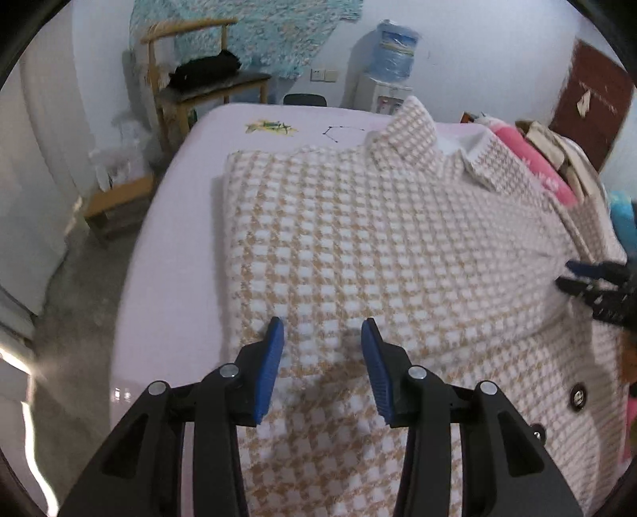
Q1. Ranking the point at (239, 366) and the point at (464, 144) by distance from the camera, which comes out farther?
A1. The point at (464, 144).

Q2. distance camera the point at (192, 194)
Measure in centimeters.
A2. 18.5 centimetres.

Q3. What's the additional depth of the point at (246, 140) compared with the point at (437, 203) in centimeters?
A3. 3.3 centimetres.

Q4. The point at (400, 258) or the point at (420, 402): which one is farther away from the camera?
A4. The point at (400, 258).

